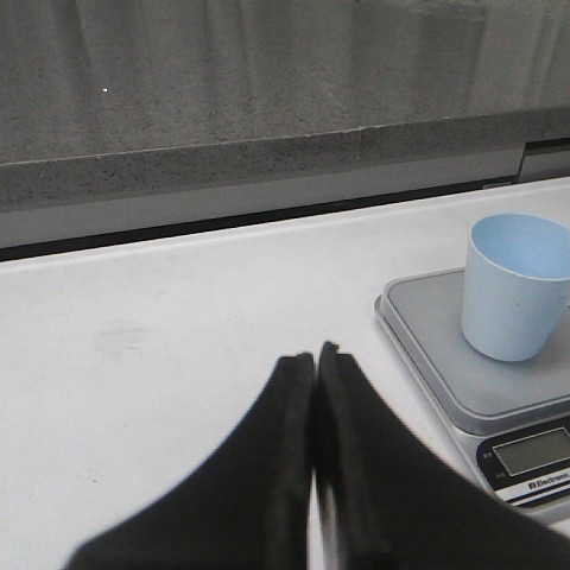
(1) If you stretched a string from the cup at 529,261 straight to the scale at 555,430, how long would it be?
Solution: Around 12cm
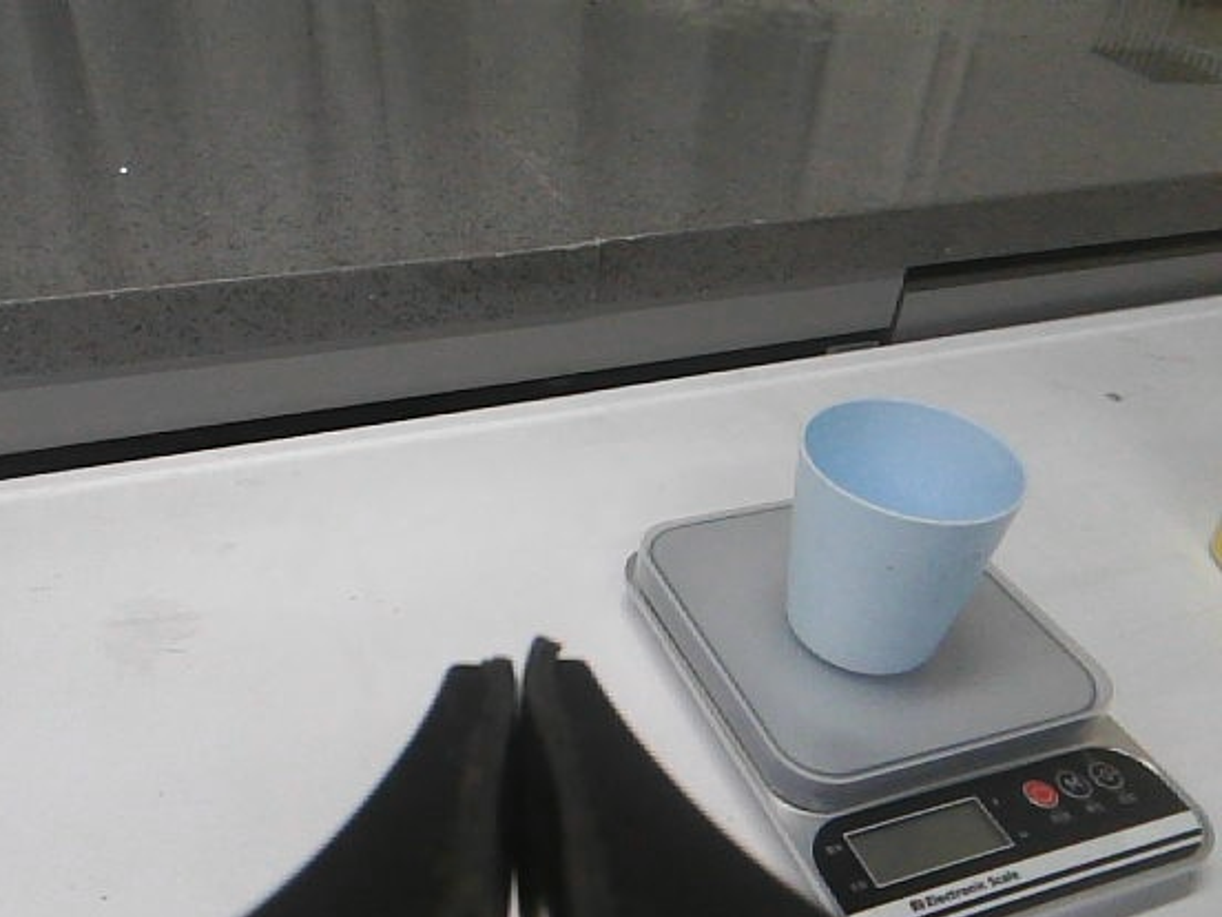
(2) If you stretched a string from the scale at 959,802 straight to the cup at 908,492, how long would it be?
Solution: Around 11cm
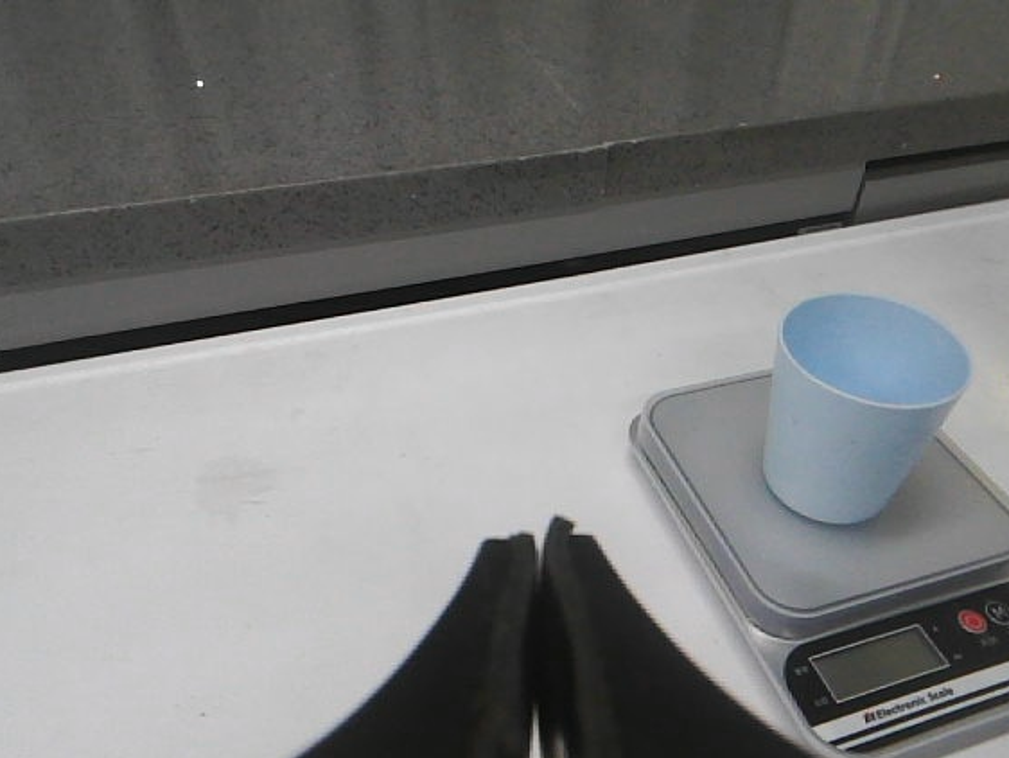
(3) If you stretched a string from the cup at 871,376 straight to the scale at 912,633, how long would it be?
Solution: Around 11cm
